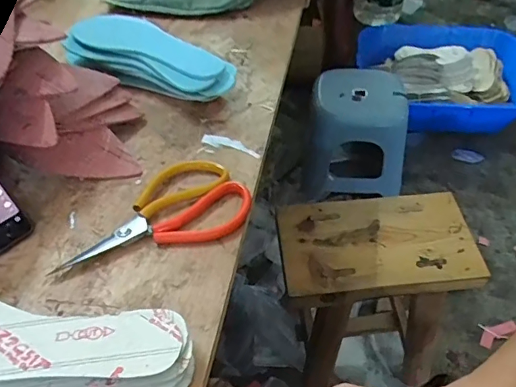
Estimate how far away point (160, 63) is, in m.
0.570
